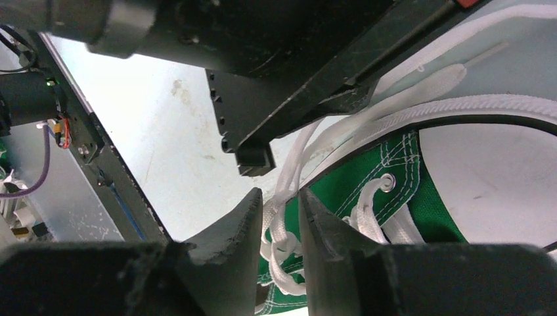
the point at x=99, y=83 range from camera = 33.2 cm
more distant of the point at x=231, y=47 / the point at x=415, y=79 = the point at x=415, y=79
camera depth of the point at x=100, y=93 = 33.7 cm
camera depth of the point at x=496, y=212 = 11.7 cm
